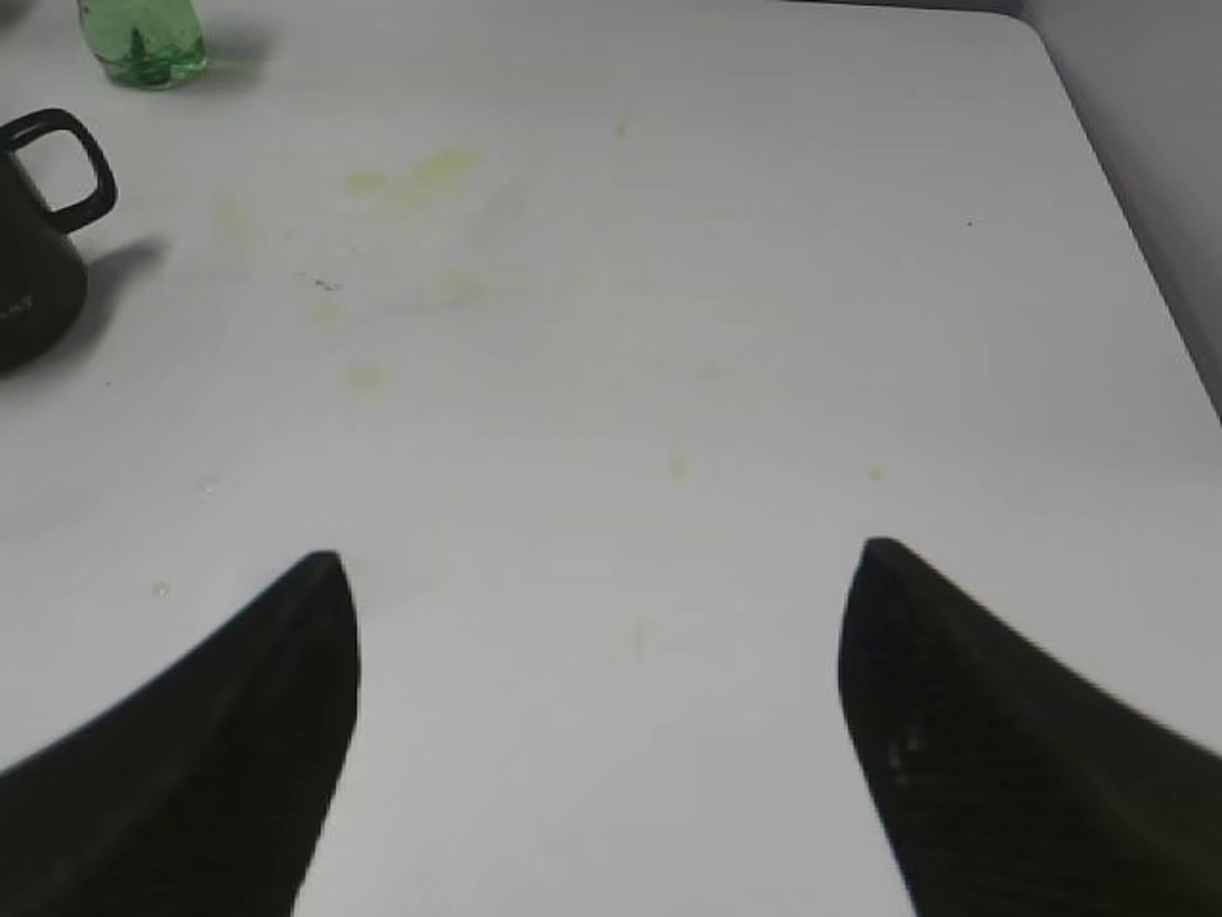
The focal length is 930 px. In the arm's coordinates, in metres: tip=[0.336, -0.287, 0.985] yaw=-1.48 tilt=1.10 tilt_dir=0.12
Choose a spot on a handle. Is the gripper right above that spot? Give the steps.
Handle: at (44, 123)
Going straight down, the gripper lands: below the picture
Gap right in the picture ≈ -0.231 m
Gap up in the picture ≈ 0.286 m
Picture right, in the arm's axes = (cos(yaw), sin(yaw)) = (cos(-1.48), sin(-1.48)) = (0.091, -0.996)
Picture up, in the arm's axes = (-sin(yaw), cos(yaw)) = (0.996, 0.091)
Move = gap right × picture right + gap up × picture up = -0.231 × (0.091, -0.996) + 0.286 × (0.996, 0.091) = (0.264, 0.256) m
Target = tip + move = (0.336, -0.287) + (0.264, 0.256) = (0.600, -0.031) m
Length of the move = √(0.264² + 0.256²) = 0.368 m
Lined up (within 0.02 m)? 0.368 ≥ 0.02, so no
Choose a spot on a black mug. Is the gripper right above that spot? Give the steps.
Black mug: at (44, 285)
Going straight down, the gripper lands: below the picture
Gap right in the picture ≈ -0.237 m
Gap up in the picture ≈ 0.238 m
Picture right, in the arm's axes = (cos(yaw), sin(yaw)) = (cos(-1.48), sin(-1.48)) = (0.091, -0.996)
Picture up, in the arm's axes = (-sin(yaw), cos(yaw)) = (0.996, 0.091)
Move = gap right × picture right + gap up × picture up = -0.237 × (0.091, -0.996) + 0.238 × (0.996, 0.091) = (0.215, 0.258) m
Target = tip + move = (0.336, -0.287) + (0.215, 0.258) = (0.551, -0.029) m
Length of the move = √(0.215² + 0.258²) = 0.336 m
Lined up (within 0.02 m)? 0.336 ≥ 0.02, so no
